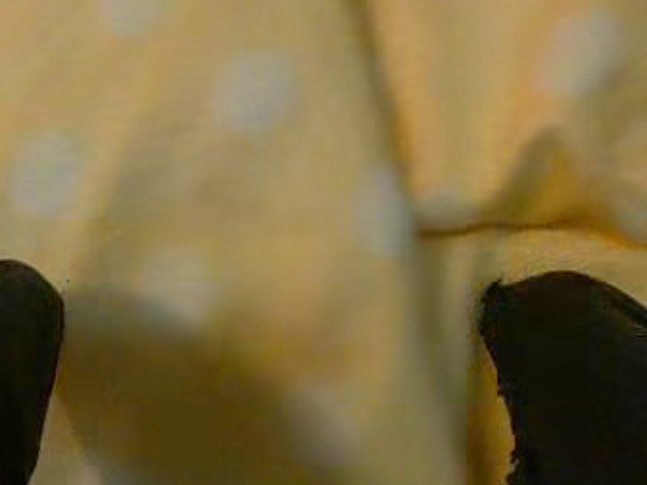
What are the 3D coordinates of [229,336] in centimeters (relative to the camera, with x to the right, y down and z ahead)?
(-1.3, 1.2, 10.2)

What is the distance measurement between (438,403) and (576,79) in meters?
0.04

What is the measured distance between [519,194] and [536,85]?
1.4 centimetres

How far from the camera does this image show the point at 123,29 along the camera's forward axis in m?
0.11

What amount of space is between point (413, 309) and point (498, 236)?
0.02 metres

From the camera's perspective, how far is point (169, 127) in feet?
0.35

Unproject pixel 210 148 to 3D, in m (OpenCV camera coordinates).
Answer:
(-0.016, -0.013, 0.106)

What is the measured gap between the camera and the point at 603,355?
0.278 feet

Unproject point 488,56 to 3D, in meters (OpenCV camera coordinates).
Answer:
(0.021, -0.024, 0.105)

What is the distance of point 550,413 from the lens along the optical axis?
0.09 m

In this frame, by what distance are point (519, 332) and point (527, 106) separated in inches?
1.14

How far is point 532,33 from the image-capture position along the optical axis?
105 mm

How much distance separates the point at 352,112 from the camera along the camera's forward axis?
0.11m

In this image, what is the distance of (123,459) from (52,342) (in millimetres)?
21

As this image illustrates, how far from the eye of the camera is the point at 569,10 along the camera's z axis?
0.10 m

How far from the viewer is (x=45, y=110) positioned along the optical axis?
113 mm

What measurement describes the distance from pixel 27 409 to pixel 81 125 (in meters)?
0.04

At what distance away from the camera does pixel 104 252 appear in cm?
10.6
